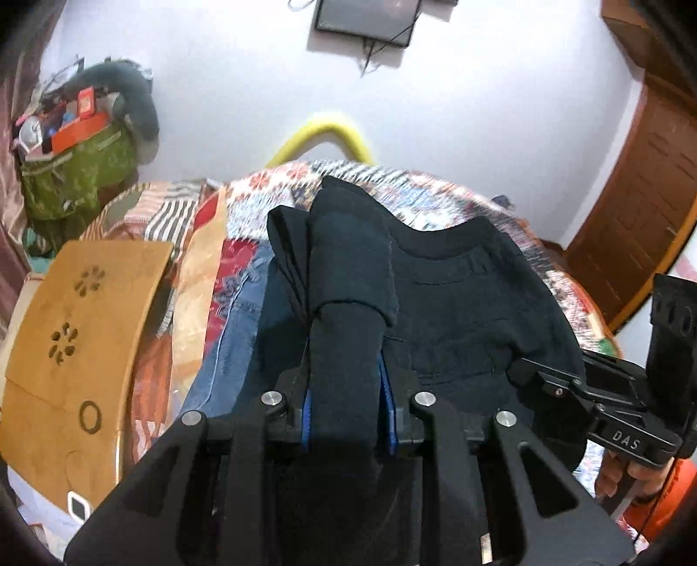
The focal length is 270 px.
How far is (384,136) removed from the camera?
1154 millimetres

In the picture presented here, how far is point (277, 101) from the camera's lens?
0.952 metres

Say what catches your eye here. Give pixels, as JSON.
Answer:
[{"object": "black pants", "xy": [458, 305]}, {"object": "small wooden table", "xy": [83, 331]}]

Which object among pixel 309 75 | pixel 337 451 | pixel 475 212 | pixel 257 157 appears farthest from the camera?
pixel 257 157

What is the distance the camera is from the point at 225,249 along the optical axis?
370 millimetres

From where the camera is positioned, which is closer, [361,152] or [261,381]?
[261,381]

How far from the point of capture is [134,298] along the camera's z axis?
1.065 feet

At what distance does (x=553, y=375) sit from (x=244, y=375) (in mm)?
271

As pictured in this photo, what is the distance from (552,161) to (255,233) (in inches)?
74.66

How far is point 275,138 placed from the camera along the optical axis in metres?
1.083

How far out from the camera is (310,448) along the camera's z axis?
7.0 cm

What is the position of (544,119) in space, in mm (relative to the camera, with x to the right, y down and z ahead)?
(1172, -973, 1057)

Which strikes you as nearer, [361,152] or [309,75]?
[309,75]

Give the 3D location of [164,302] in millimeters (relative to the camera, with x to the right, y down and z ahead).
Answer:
(-320, 37, 384)

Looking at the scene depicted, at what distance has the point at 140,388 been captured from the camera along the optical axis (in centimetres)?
26.9

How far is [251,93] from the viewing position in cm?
89.7

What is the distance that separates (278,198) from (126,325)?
13.05 inches

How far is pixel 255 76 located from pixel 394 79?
607mm
